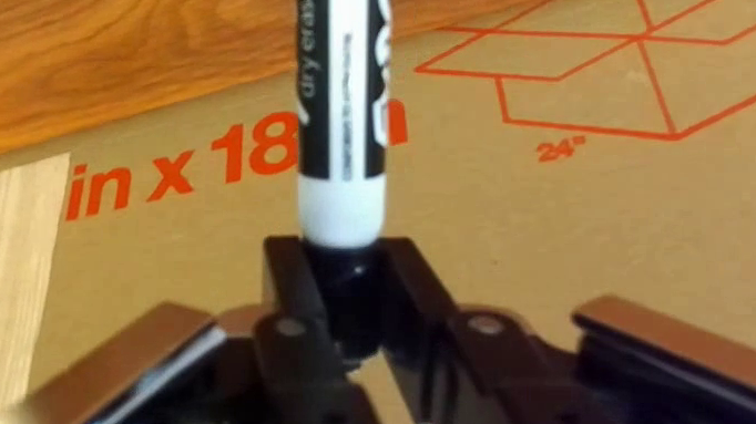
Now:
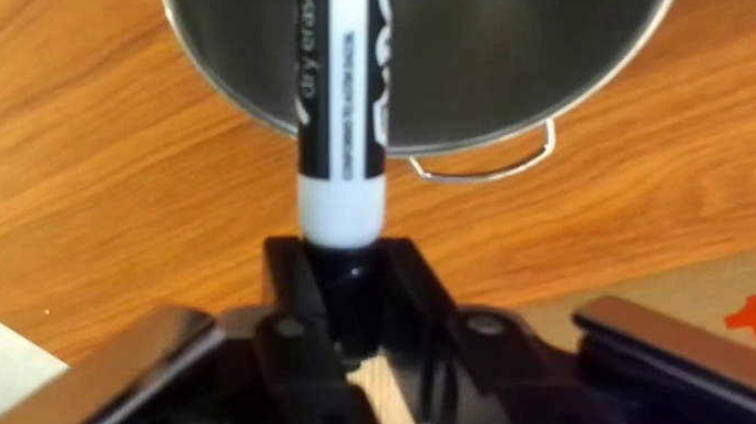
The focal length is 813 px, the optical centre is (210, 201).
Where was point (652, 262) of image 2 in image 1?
[166, 93]
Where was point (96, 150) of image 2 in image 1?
out of view
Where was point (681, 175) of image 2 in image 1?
[163, 4]
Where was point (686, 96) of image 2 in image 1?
out of view
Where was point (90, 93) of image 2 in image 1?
out of view
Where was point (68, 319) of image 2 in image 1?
out of view
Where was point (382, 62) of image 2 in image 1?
on the gripper
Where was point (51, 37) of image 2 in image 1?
out of view
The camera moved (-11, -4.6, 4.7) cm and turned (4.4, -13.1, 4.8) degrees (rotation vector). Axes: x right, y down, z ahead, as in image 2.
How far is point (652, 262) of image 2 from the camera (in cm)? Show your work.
Same point in image 1: (166, 93)
Lens distortion: small
With the camera's turn undone = (166, 93) rotated by (-4.4, 13.1, -4.8) degrees = (347, 151)
Shift in x = 347 - 652 = -305 px
Pixels from centre = 347 - 210 = 137 px
Depth = (focal length · move right - pixels from centre · move ahead) / shift = (813 · (-11) - 137 · 4.7) / (-305) = (-8943 - 643.9) / (-305) = -9586.9 / (-305) = 31.4 cm
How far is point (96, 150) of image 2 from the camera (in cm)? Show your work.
Same point in image 1: out of view, so can't triangulate
Depth ≈ 31.4 cm
